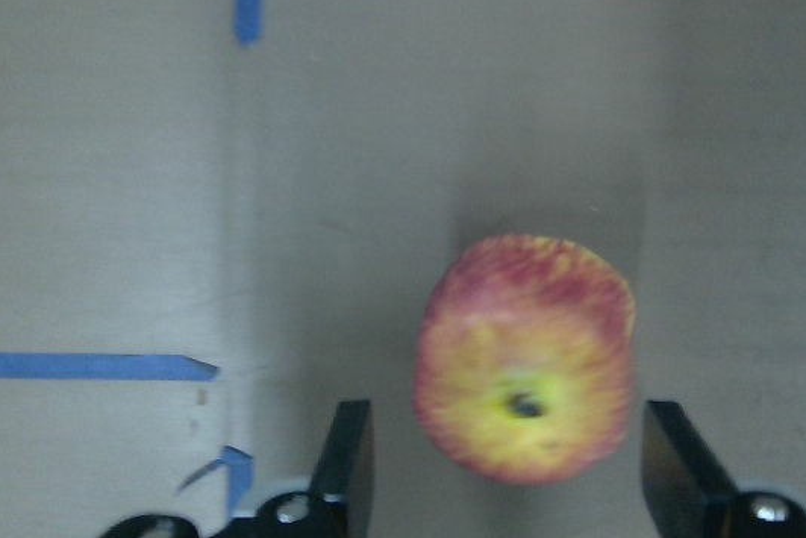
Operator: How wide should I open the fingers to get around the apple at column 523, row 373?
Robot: around 0.052 metres
